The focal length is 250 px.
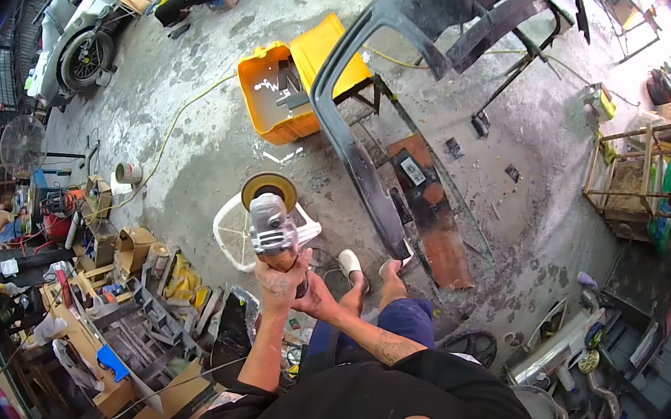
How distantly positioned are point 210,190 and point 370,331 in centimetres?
149.8

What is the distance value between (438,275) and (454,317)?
853 millimetres

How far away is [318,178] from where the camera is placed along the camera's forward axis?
1425 mm

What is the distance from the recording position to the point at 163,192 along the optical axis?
165.6 cm

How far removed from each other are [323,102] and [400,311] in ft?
2.145

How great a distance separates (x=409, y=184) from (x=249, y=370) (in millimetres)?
673

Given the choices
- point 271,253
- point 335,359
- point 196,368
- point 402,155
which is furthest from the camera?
point 196,368

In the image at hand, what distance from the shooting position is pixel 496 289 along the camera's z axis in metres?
1.274

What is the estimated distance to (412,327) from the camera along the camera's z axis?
0.618m

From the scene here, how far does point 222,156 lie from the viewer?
153.3cm

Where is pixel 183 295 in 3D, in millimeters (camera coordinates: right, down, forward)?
(-1162, 643, 1591)

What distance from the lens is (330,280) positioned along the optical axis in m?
1.461

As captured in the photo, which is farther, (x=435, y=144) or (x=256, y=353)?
(x=435, y=144)

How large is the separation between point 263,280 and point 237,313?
0.775 m

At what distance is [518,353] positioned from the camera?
1.201m

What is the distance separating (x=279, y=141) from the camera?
102.3 centimetres

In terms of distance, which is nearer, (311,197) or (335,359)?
(335,359)

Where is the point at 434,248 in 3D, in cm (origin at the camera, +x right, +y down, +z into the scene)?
(32.4, 12.9, 77.9)

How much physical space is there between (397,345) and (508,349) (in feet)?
5.021

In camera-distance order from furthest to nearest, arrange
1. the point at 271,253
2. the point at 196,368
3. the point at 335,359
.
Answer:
the point at 196,368
the point at 335,359
the point at 271,253

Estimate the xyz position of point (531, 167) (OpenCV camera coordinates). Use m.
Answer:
(1.236, -0.274, 1.225)

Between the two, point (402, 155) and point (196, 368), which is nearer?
point (402, 155)

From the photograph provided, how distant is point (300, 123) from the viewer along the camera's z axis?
91.5 centimetres
